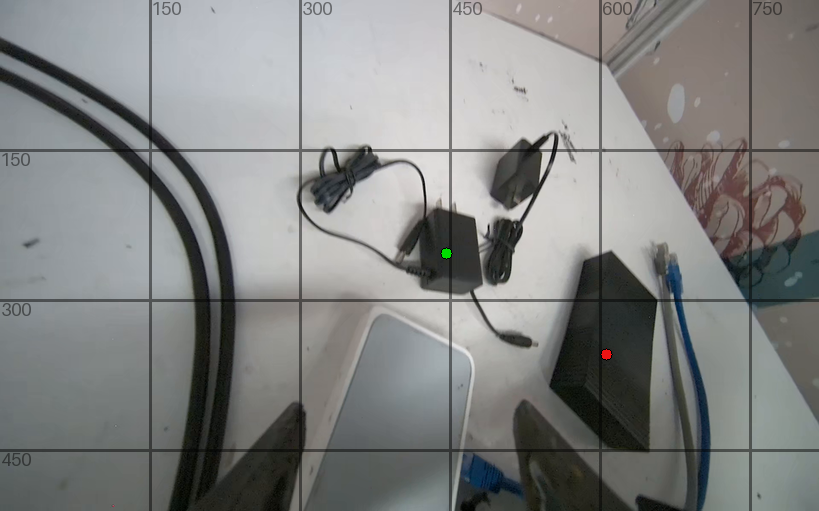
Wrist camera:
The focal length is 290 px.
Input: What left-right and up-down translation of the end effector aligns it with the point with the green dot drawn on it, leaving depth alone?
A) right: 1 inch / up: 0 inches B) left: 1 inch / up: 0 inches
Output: A) right: 1 inch / up: 0 inches
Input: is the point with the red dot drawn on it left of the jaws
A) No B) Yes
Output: A) No
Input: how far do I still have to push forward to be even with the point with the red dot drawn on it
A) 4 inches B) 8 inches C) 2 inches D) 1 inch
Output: A) 4 inches
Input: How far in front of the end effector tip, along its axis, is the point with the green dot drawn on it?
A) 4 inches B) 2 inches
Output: A) 4 inches
